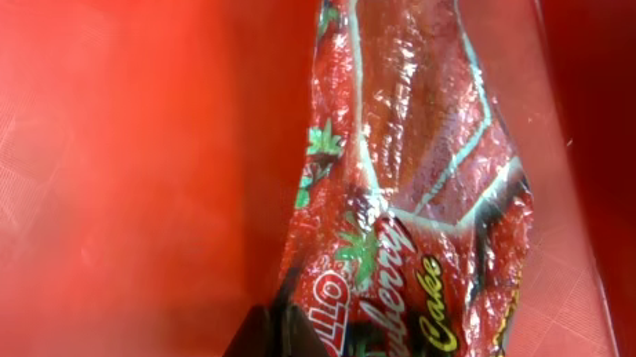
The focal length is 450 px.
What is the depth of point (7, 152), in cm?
9.5
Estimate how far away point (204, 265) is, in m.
0.098
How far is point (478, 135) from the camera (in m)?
0.096
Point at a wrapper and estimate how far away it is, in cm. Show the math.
Location: (413, 217)
Opposite edges: (308, 148), (522, 174)
Size in pixels = sqrt((522 - 308)^2 + (174 - 148)^2) = 216 px
Actual size ≈ 4.6 cm
Depth = focal length * actual size / size in pixels = 450 * 4.6 / 216 = 9.6 cm
